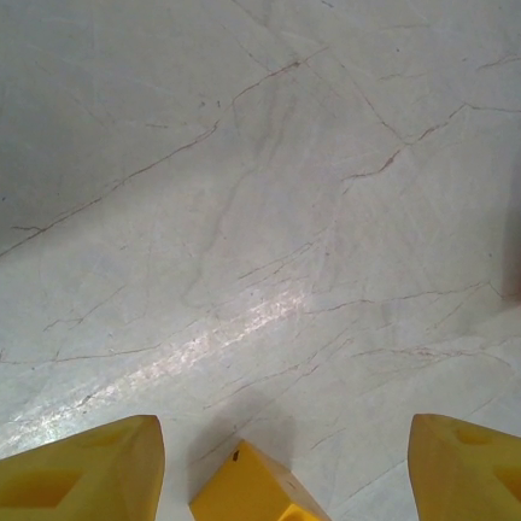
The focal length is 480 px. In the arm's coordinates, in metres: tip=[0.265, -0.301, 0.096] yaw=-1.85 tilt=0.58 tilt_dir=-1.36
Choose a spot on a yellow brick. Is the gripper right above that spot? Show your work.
Yellow brick: pixel (264, 509)
Spot straight below the gripper: (169, 329)
Error right in the picture ≈ 0.019 m
Error up in the picture ≈ -0.057 m
Picture right, in the arm's axes = (cos(yaw), sin(yaw)) = (cos(-1.85), sin(-1.85)) = (-0.276, -0.961)
Picture up, in the arm's axes = (-sin(yaw), cos(yaw)) = (0.961, -0.276)
Move = error right · picture right + error up · picture up = 0.019 · (-0.276, -0.961) + (-0.057) · (0.961, -0.276) = (-0.060, -0.003) m
Goal = tip + move = (0.265, -0.301) + (-0.060, -0.003) = (0.205, -0.304) m
Distance to move = √((-0.060)² + (-0.003)²) = 0.060 m
Lined up (within 0.02 m)? 0.060 ≥ 0.02, so no
